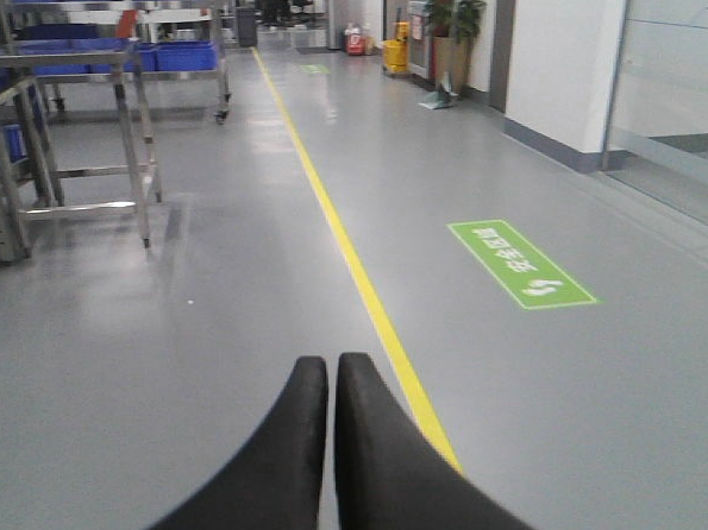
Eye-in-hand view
the point at (290, 367) depth (from camera) (m): 1.67
the point at (663, 76) z distance from camera (m): 2.78
straight-line distance the point at (337, 187) to the point at (154, 407) (m): 1.80
depth at the point at (173, 421) (m): 1.47
